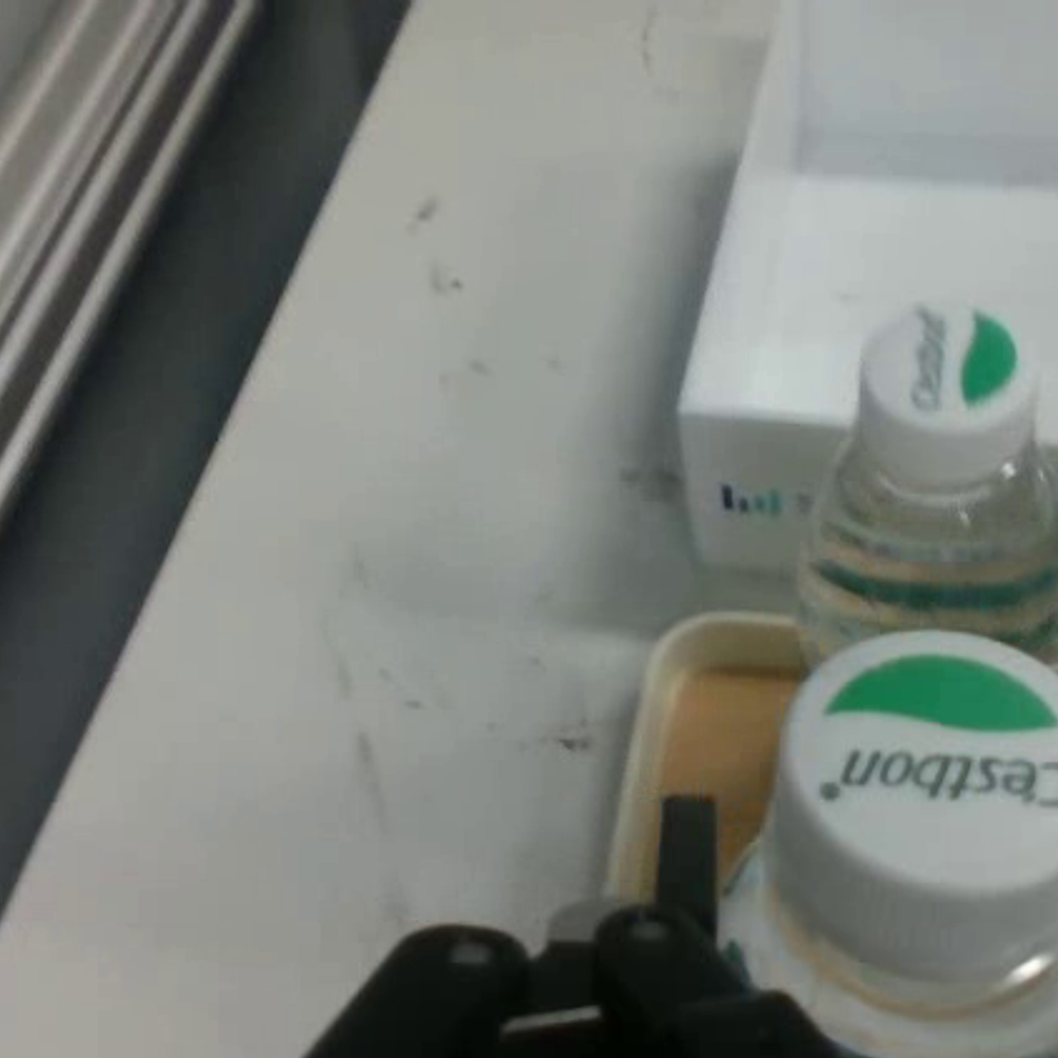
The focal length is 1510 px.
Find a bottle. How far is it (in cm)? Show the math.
Position in the image: (938, 527)
Edges: (823, 485), (1054, 485)
Size in the image = 1054 - 823 = 231 px
Physical size: about 4.5 cm
Distance = focal length * physical size / size in the image = 1510 * 4.5 / 231 = 29.4 cm
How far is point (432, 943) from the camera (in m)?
0.133
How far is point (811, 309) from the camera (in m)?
0.522
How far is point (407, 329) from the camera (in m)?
0.541
